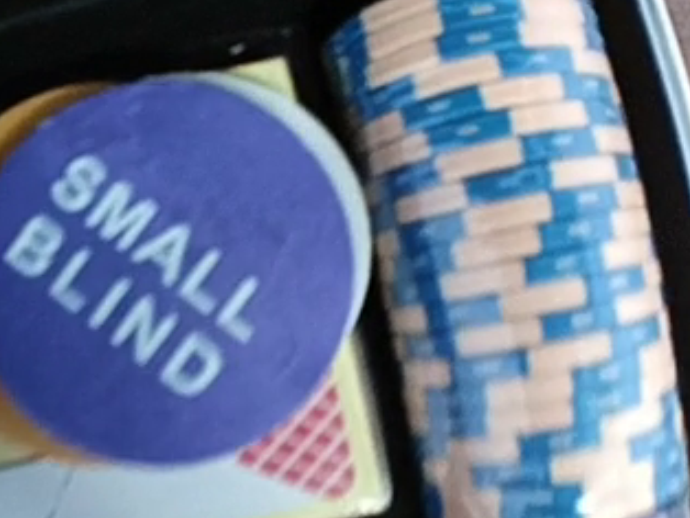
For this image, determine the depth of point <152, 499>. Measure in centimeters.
Maybe 9 centimeters.
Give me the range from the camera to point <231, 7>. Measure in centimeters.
It's 10 centimeters away.
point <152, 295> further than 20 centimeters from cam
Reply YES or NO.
NO
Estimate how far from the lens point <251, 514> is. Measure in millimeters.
Maybe 95 millimeters.
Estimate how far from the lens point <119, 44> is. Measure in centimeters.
Estimated at 10 centimeters.
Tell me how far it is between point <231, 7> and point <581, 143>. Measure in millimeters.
That's roughly 48 millimeters.
